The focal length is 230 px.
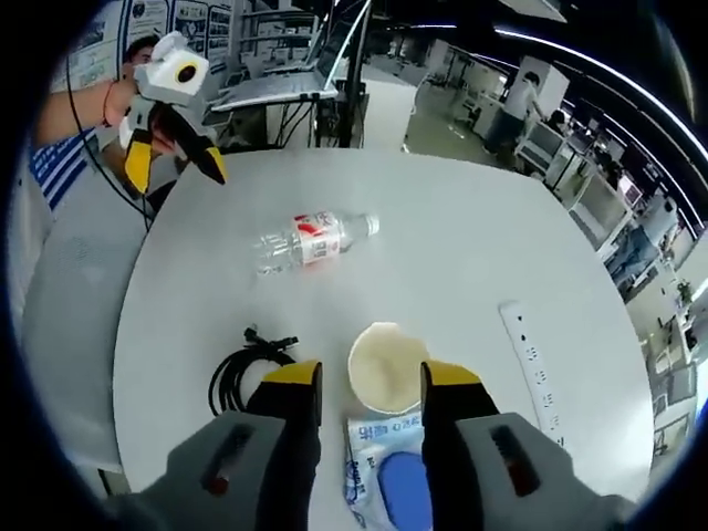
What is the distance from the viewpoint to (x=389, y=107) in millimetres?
1619

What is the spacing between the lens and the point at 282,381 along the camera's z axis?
80mm

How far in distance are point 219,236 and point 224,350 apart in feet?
0.58

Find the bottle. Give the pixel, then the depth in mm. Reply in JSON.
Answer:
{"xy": [310, 240], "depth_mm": 267}

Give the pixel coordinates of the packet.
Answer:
(387, 471)

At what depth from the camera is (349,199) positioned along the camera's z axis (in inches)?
15.79

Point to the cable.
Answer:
[247, 371]

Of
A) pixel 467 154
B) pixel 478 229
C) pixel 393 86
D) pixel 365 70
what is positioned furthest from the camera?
pixel 467 154

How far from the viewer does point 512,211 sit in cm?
49.5

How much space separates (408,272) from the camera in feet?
1.05

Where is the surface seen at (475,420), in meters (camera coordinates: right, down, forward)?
(0.034, 0.052, 0.055)

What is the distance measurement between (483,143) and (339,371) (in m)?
3.96

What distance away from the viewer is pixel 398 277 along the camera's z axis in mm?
314

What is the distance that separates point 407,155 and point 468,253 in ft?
1.08

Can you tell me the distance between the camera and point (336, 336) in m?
0.25

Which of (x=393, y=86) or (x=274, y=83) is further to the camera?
(x=393, y=86)

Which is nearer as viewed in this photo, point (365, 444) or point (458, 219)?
point (365, 444)

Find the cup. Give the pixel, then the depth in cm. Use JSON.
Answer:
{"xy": [387, 365], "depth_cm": 17.5}

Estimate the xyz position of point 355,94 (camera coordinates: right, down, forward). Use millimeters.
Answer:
(-28, -427, 508)

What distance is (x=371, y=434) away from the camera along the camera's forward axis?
6.85 inches

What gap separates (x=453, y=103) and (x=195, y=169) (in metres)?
5.17
